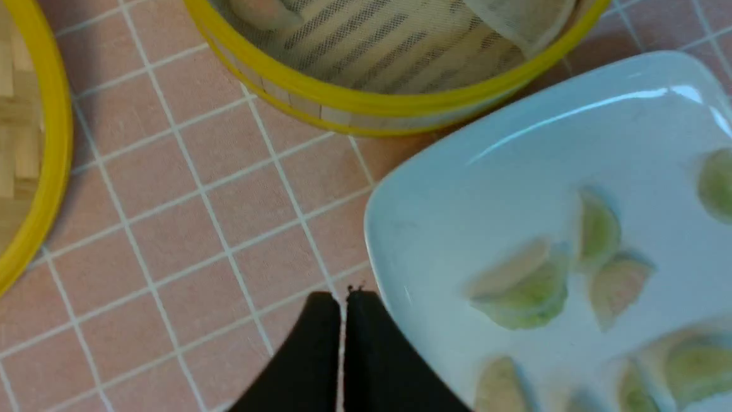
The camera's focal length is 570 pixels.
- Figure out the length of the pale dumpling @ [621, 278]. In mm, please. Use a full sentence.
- A ruler laid along the pale dumpling @ [621, 278] would read about 40 mm.
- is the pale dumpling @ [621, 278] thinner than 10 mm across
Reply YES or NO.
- NO.
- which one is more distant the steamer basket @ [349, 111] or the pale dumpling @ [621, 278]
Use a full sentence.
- Checking the steamer basket @ [349, 111] against the pale dumpling @ [621, 278], the farther from the camera turns out to be the pale dumpling.
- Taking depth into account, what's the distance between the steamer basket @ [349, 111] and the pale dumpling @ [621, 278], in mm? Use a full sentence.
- Going straight from the steamer basket @ [349, 111] to the pale dumpling @ [621, 278] covers 193 mm.
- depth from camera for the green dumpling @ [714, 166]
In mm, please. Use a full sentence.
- The distance from the camera to the green dumpling @ [714, 166] is 337 mm.
